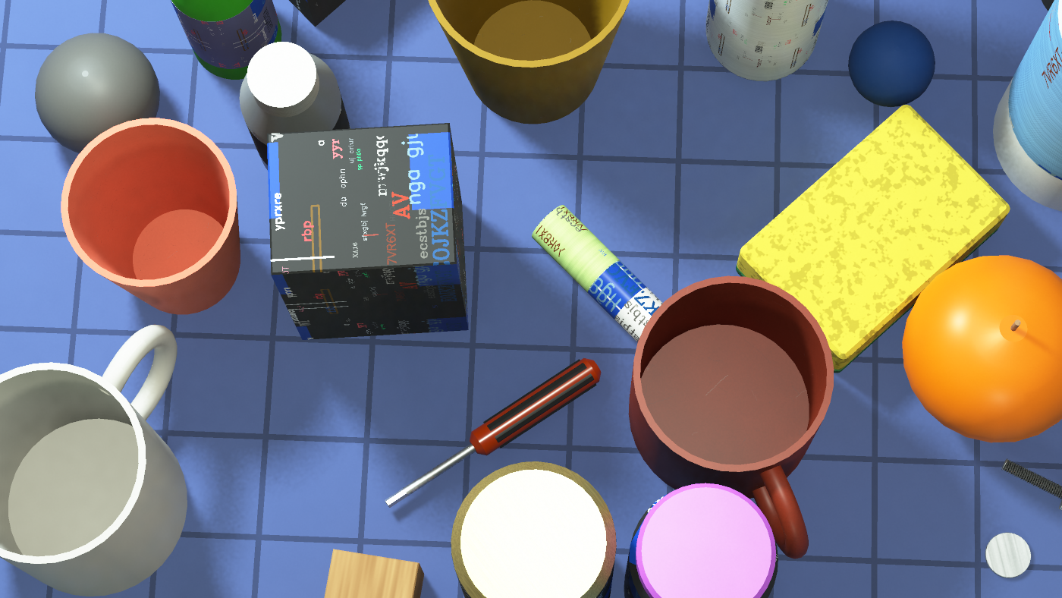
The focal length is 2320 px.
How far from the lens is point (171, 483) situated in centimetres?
101.0

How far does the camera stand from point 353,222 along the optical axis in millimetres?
962

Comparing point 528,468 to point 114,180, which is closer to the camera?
point 528,468

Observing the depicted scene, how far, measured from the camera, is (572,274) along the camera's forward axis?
3.485ft

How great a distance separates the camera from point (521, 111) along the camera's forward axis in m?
1.069

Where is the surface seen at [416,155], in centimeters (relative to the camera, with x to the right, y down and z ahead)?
(-4.8, -6.0, 96.9)

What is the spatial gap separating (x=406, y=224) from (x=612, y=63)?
185 millimetres

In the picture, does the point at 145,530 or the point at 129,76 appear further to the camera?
the point at 129,76

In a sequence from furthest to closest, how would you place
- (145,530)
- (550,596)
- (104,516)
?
1. (104,516)
2. (145,530)
3. (550,596)

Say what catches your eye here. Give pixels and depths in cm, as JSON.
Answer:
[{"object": "bottle", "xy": [289, 95], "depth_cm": 100.1}, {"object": "screwdriver", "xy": [516, 418], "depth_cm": 104.6}]

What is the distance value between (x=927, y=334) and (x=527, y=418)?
0.597 feet

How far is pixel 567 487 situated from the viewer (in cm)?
92.8

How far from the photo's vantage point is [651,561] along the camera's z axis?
0.920m

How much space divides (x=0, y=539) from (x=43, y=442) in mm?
65

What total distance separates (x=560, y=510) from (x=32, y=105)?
0.351 metres

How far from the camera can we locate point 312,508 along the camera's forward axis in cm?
105.1

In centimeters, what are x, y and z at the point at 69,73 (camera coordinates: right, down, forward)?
(-20.8, -10.1, 104.5)

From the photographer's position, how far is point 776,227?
1.047 metres
